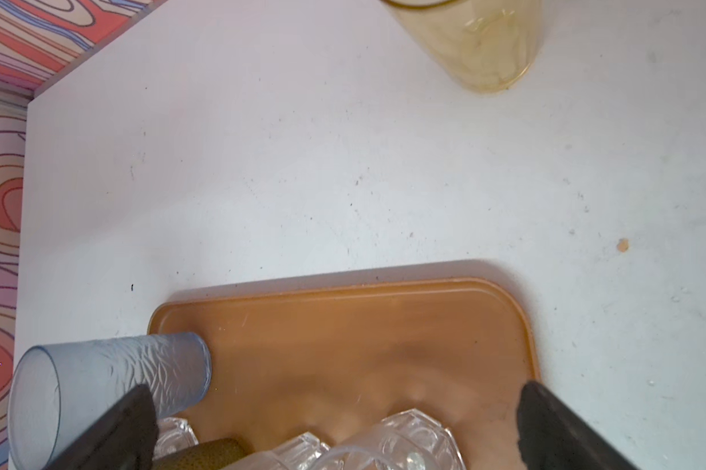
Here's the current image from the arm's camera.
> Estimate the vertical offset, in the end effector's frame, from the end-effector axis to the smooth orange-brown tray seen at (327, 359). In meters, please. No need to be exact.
0.18 down
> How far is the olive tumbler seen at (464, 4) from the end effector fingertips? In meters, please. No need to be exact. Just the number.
0.15
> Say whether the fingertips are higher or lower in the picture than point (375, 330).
Lower
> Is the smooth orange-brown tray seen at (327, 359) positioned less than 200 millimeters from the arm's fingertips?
No
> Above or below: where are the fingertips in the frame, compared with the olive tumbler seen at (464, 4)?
Below
